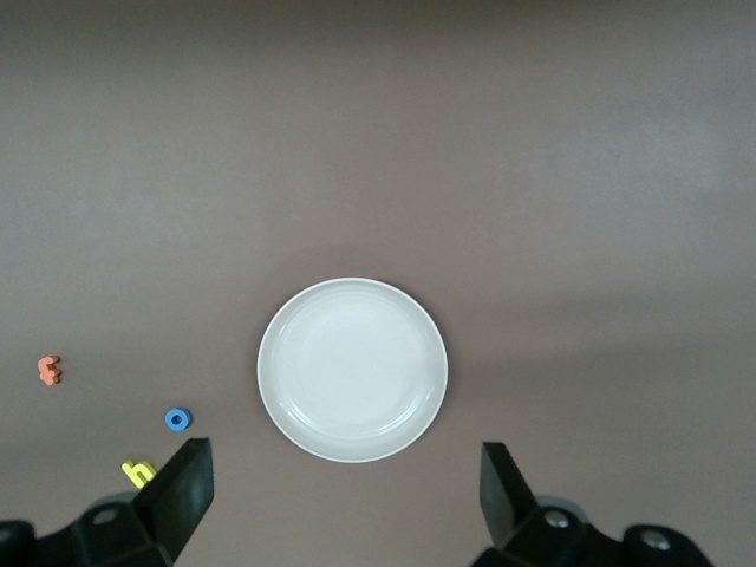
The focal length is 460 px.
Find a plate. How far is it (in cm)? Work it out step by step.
Location: (352, 369)
Edges: (258, 370), (447, 370)
Span in pixels = 447 - 258 = 189 px
True span: about 19.9 cm
Depth = focal length * true span / span in pixels = 460 * 19.9 / 189 = 48.4 cm
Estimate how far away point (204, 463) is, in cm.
14.4
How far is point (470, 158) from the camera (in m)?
0.477
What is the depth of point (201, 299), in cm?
49.2
